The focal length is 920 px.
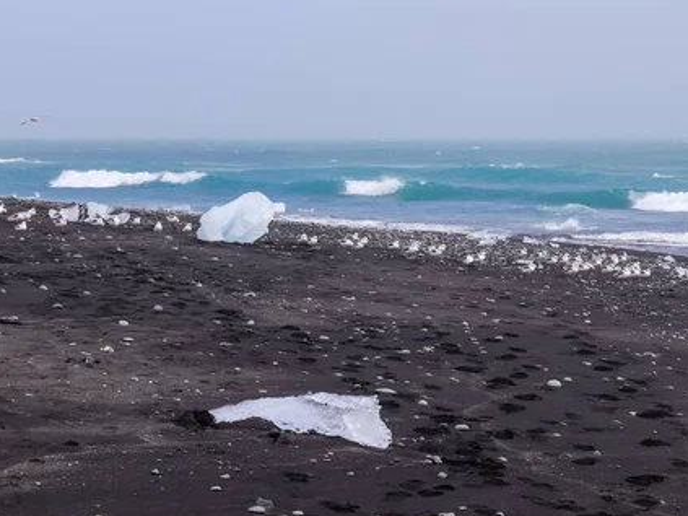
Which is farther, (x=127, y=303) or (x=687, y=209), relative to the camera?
(x=687, y=209)

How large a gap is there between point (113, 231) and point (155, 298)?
8.02 metres

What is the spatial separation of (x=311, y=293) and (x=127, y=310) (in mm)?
3192

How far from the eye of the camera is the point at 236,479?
17.9 ft

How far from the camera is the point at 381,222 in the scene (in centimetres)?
3326

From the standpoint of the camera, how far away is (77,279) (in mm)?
12081

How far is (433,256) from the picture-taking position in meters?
18.9

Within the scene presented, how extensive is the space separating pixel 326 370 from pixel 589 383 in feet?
8.12

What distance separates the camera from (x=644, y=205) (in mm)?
45249

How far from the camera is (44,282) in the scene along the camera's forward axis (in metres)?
11.7

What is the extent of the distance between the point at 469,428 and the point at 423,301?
6060mm

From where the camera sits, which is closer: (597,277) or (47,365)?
(47,365)

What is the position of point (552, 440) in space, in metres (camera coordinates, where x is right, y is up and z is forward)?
(1.52, -1.33, 6.72)

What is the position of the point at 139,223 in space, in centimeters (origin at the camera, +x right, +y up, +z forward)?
(-463, 78, 2104)

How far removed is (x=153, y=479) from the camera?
5390 millimetres

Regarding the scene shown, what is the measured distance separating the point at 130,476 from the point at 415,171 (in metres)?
67.8

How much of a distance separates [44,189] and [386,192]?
19.3 metres

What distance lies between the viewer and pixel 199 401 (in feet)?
23.4

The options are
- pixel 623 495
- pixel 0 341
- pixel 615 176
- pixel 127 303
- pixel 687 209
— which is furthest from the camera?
pixel 615 176

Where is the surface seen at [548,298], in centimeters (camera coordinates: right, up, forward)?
(313, -62, 1401)

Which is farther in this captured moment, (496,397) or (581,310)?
(581,310)

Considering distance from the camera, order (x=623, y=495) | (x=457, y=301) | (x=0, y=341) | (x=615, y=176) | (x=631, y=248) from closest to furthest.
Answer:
(x=623, y=495)
(x=0, y=341)
(x=457, y=301)
(x=631, y=248)
(x=615, y=176)

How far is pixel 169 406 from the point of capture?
272 inches
